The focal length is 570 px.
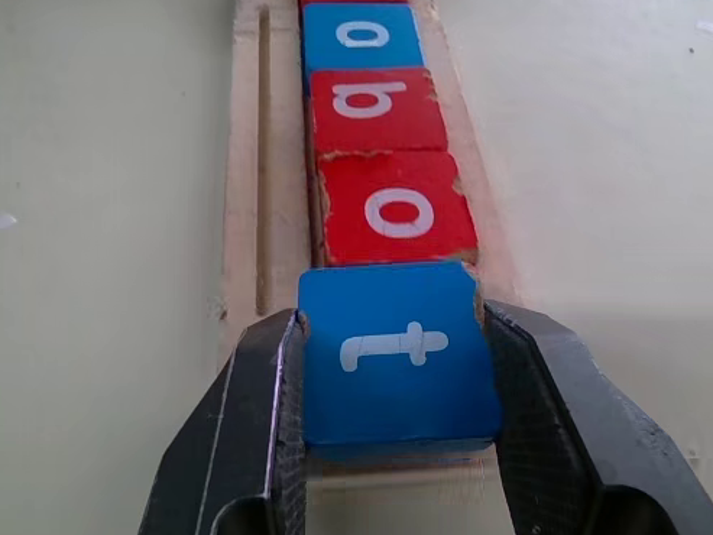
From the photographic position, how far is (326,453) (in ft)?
0.282

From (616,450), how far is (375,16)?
0.424 feet

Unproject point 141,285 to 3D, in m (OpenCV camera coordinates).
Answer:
(-0.046, 0.004, 0.120)

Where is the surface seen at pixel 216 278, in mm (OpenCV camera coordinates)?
(-30, 2, 120)

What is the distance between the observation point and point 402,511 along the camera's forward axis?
0.095 metres

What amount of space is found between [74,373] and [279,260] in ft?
0.152

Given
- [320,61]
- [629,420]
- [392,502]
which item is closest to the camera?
[629,420]

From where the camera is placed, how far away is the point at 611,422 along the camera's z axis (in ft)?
0.208

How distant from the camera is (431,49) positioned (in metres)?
0.167

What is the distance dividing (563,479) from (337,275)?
5.1cm

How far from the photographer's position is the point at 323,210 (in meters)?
0.113

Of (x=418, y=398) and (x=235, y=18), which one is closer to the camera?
(x=418, y=398)

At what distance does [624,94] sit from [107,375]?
154 millimetres

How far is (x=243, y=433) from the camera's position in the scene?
0.064m

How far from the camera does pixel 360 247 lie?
0.353ft

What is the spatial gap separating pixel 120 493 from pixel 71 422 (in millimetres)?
17

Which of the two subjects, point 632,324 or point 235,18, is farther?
point 235,18

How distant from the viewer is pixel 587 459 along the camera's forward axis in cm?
6.0

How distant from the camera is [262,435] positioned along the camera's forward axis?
2.50 inches

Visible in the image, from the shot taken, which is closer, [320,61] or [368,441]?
[368,441]

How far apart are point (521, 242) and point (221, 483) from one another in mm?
96

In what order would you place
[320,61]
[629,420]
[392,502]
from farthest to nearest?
[320,61]
[392,502]
[629,420]

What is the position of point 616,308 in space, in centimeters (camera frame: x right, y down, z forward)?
(5.6, 0.9, 12.3)
